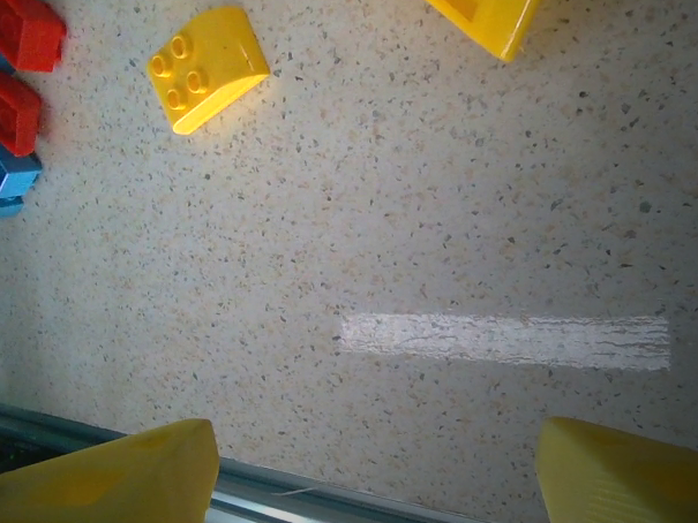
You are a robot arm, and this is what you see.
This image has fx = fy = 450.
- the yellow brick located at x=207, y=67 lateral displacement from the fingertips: left 7.3 centimeters
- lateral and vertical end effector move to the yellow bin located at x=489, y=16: right 3.2 centimeters, up 8.1 centimeters
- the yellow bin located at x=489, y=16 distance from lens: 12.3 centimeters
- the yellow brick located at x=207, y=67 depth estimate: 19.7 centimeters
